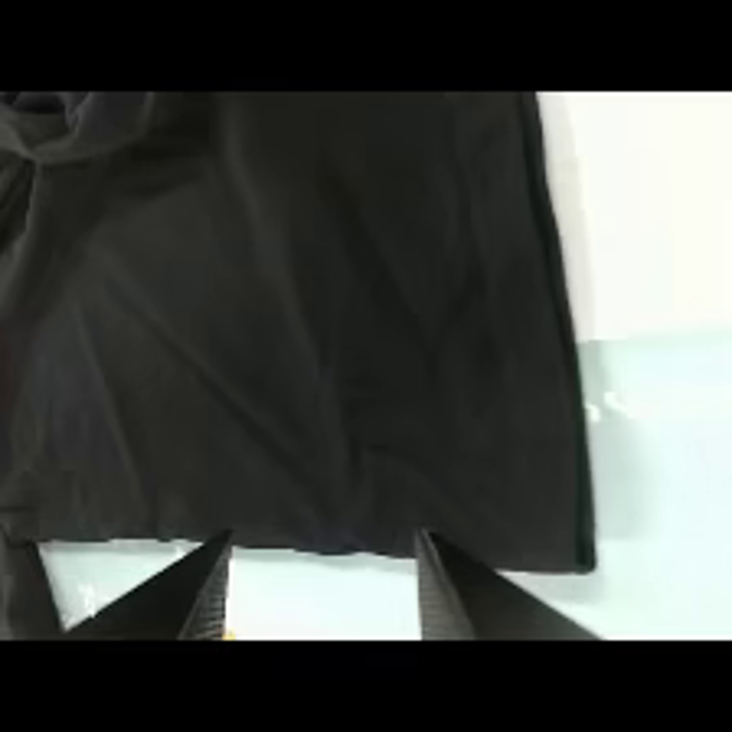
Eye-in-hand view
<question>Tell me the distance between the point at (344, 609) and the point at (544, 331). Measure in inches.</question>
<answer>6.0 inches.</answer>
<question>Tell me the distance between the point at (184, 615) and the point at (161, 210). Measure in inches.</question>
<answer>9.5 inches.</answer>
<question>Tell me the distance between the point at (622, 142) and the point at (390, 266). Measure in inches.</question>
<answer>3.3 inches.</answer>
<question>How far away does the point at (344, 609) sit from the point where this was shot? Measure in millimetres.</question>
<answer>315 millimetres.</answer>
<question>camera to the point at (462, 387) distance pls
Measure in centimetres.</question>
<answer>24.9 centimetres.</answer>
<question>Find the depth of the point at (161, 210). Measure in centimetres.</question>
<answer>34.5 centimetres.</answer>
